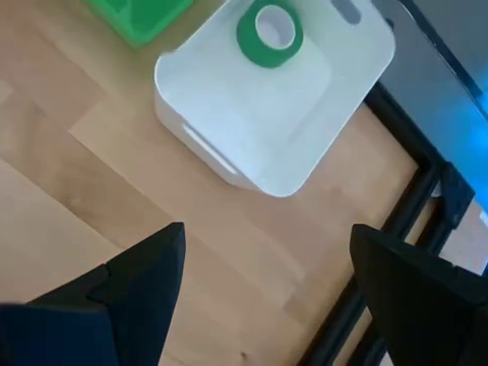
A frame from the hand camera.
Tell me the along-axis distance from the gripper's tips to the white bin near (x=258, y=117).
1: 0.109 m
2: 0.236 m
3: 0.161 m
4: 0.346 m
2
